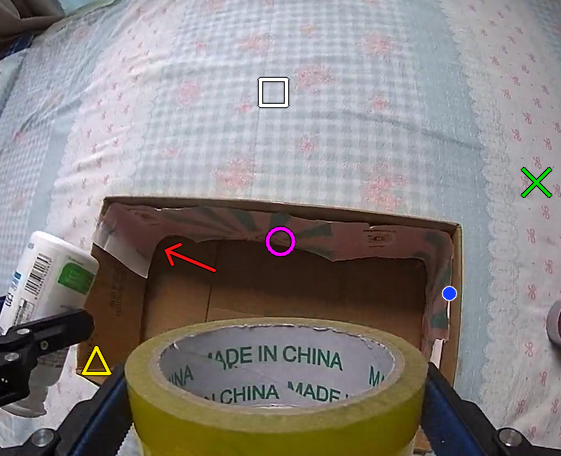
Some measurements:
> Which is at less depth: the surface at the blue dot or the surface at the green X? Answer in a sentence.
The surface at the blue dot is the nearer one.
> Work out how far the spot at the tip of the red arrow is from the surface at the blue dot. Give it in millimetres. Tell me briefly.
About 296mm.
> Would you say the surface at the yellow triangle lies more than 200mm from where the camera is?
yep
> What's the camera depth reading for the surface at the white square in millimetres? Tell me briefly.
About 402mm.
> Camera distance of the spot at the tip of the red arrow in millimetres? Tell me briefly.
368mm, roughly.
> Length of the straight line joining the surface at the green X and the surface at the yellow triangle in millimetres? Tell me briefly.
roughly 511mm
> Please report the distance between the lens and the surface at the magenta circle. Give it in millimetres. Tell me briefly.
Approximately 326mm.
